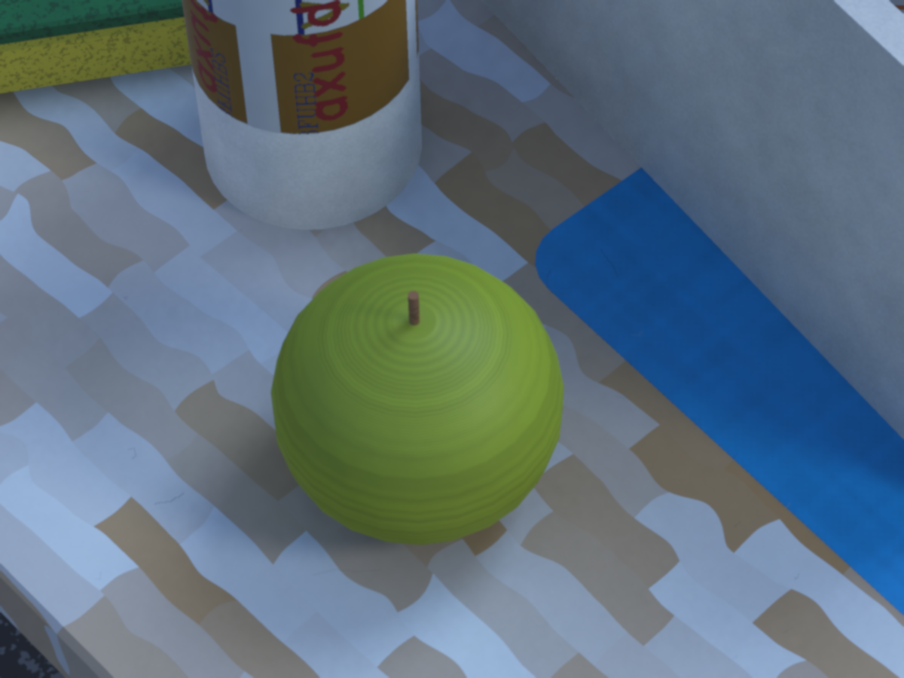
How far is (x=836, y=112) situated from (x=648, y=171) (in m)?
0.11

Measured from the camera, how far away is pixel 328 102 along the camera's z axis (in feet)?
2.11

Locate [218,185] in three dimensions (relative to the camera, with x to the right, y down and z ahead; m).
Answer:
(-0.063, -0.042, 0.691)

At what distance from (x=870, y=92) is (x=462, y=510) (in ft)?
0.44

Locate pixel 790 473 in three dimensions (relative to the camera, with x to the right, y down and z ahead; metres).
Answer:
(0.085, 0.034, 0.639)

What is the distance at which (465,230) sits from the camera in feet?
2.25

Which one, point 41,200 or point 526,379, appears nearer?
point 526,379

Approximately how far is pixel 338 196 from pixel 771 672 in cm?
17.2

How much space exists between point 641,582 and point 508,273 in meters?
0.10

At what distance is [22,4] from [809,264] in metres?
0.23

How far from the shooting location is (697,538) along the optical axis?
2.062ft

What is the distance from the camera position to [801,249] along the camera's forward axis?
64.1 centimetres

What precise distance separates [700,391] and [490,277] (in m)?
0.08

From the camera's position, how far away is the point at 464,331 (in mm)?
588

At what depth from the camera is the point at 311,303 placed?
606 millimetres

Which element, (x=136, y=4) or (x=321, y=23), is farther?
(x=136, y=4)

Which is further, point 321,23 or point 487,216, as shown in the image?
point 487,216

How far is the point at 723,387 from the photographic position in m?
0.65

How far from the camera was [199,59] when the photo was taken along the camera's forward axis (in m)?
0.65

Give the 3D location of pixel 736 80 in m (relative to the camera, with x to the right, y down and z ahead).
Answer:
(0.070, -0.063, 0.626)

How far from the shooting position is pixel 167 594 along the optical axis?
2.038ft
